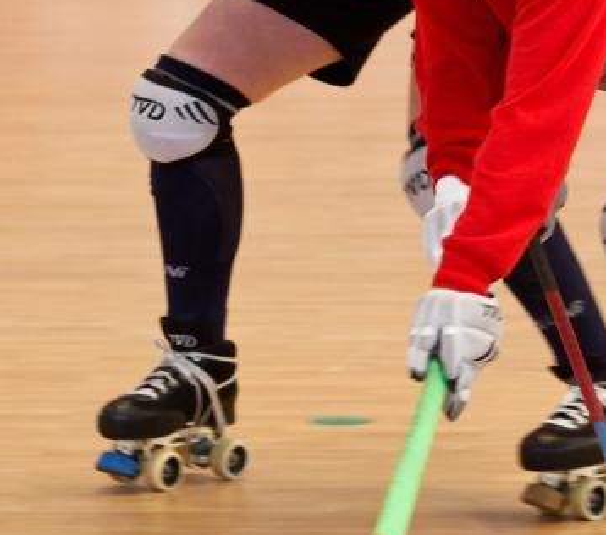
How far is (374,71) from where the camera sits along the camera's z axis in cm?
1523

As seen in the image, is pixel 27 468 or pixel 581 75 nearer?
pixel 581 75

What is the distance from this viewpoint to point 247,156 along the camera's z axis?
12.3 meters

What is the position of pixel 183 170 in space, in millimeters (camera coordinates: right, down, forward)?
(-179, -146, 7263)

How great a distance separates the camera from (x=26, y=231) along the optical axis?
1060cm

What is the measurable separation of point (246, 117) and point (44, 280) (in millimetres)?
3757

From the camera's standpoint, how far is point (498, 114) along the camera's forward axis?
5646 mm

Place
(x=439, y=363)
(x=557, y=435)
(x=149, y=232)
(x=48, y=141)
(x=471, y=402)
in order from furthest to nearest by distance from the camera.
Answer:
(x=48, y=141) → (x=149, y=232) → (x=471, y=402) → (x=557, y=435) → (x=439, y=363)

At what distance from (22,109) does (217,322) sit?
19.8ft

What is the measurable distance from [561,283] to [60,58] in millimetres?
7851

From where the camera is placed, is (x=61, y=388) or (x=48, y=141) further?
(x=48, y=141)

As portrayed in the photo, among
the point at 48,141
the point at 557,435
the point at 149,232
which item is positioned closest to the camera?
the point at 557,435

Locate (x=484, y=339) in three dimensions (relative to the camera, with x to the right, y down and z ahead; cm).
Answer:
(21, 8, 547)

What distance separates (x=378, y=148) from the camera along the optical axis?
1255 cm

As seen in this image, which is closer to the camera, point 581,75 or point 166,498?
point 581,75

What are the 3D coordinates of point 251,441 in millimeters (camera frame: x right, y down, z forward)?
(-82, 276, 7693)

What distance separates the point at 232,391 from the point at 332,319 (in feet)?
5.84

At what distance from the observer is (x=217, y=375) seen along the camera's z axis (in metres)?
7.37

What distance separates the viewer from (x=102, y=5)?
55.3ft

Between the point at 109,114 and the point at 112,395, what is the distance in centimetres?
504

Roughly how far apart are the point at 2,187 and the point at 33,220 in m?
0.70

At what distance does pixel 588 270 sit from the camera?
10.00m

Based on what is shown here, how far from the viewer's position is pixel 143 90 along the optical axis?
7220 mm
